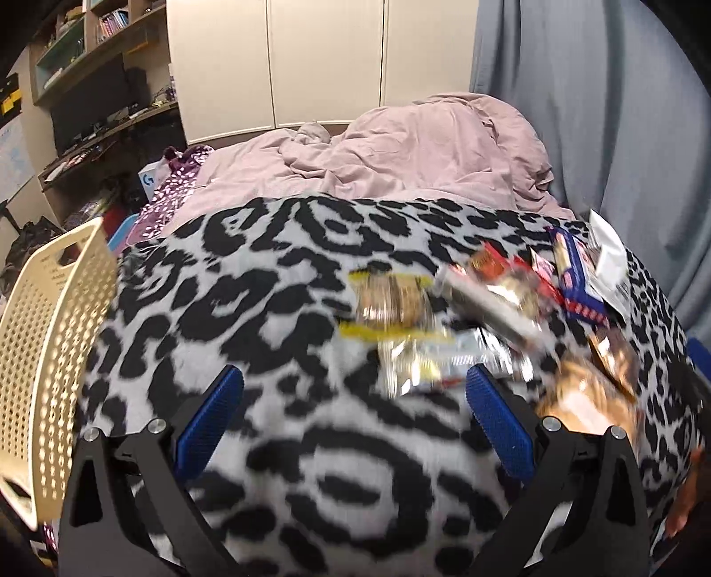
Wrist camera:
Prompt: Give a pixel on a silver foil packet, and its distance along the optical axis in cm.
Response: column 427, row 360, 15 cm

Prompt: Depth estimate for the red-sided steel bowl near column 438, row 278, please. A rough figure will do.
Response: red-sided steel bowl not visible

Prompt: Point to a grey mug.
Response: not visible

